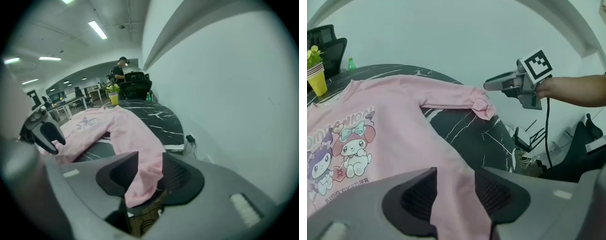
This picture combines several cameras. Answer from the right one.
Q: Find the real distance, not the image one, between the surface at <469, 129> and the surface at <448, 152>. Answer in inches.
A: 3.9
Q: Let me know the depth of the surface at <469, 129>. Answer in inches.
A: 8.9
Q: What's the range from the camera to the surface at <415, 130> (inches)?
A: 6.1
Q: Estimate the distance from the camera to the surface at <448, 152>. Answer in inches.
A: 5.5
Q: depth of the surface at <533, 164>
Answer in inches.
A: 42.4
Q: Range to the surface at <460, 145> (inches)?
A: 7.3
